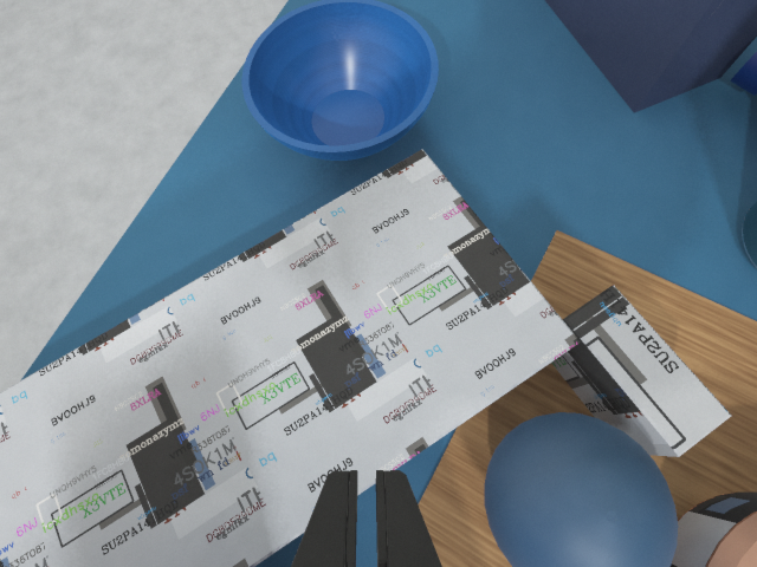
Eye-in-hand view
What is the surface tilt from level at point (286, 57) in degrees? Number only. 58
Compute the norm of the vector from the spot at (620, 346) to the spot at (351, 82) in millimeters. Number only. 184
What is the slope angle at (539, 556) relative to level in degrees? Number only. 50
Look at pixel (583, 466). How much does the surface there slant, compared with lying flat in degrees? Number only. 25
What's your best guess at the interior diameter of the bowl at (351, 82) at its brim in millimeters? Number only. 84
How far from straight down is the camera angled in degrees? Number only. 20
